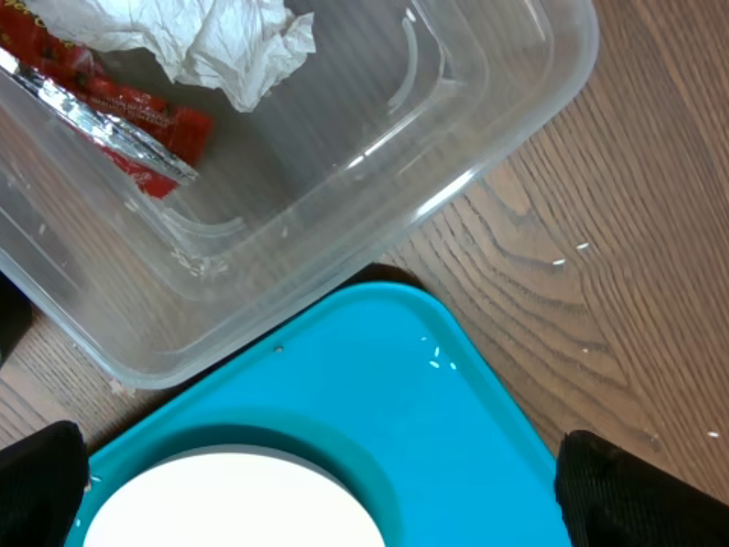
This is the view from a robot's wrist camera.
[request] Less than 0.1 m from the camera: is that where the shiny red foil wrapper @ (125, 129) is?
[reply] No.
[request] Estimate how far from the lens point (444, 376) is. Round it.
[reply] 0.29 m.
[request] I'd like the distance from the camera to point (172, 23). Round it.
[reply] 0.18 m.
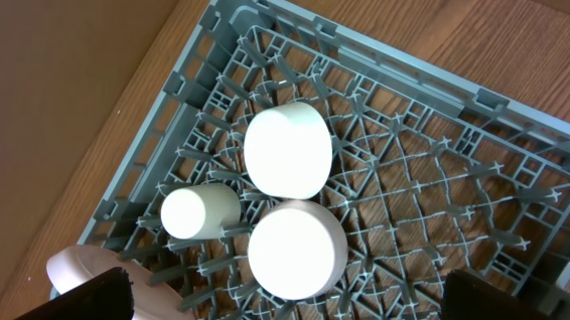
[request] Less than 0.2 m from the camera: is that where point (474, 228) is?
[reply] No.
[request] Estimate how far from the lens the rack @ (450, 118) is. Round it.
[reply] 0.40 m.
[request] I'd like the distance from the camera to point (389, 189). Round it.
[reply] 0.41 m.
